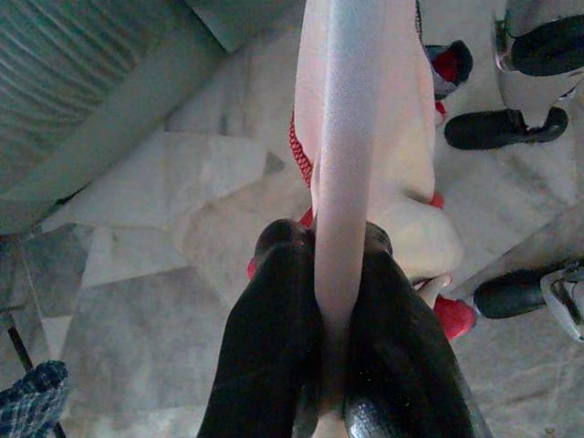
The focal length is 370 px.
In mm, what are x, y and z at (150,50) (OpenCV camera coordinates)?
(-216, -252, 532)

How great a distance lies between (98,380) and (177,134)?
58.7 cm

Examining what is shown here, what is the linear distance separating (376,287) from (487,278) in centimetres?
63.8

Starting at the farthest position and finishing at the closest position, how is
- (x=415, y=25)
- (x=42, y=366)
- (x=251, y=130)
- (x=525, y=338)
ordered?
(x=251, y=130), (x=525, y=338), (x=42, y=366), (x=415, y=25)

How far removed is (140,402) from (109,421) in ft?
0.308

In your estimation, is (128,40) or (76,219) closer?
(128,40)

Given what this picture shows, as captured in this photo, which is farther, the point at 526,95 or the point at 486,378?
the point at 486,378

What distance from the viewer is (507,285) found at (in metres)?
0.581

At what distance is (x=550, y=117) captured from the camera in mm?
565

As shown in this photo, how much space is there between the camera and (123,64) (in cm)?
51.8

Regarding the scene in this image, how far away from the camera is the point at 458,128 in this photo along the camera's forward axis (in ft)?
2.034

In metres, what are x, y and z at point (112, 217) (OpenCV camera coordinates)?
(-0.431, -0.010, 0.852)

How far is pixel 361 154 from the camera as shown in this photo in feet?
0.199

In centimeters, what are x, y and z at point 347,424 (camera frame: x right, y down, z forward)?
(0.9, 3.7, 6.6)

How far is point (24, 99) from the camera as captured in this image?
0.473 meters

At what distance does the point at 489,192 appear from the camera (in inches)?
24.40

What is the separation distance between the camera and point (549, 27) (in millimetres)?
296

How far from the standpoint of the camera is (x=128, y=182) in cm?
84.6

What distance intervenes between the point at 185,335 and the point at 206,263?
0.162m

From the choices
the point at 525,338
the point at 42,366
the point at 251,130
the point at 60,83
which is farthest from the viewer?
the point at 251,130

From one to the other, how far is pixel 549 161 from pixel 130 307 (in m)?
0.874

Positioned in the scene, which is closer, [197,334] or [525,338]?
[525,338]

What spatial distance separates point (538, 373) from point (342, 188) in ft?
2.275
